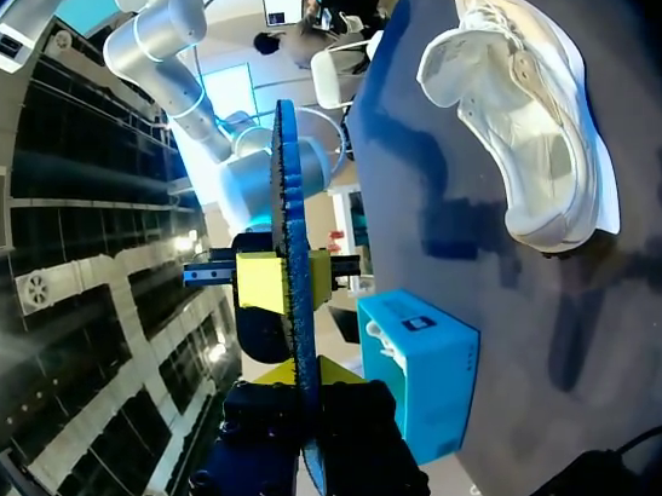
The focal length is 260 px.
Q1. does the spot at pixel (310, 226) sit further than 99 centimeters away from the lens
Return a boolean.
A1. True

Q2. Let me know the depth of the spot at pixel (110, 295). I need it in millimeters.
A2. 2851 millimeters

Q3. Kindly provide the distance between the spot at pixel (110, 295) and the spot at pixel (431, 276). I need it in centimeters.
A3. 437.5 centimeters

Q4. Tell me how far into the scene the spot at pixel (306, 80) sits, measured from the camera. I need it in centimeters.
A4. 169.1 centimeters

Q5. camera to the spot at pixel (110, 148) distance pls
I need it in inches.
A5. 118.3 inches

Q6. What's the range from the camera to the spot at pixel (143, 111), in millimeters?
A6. 3778 millimeters

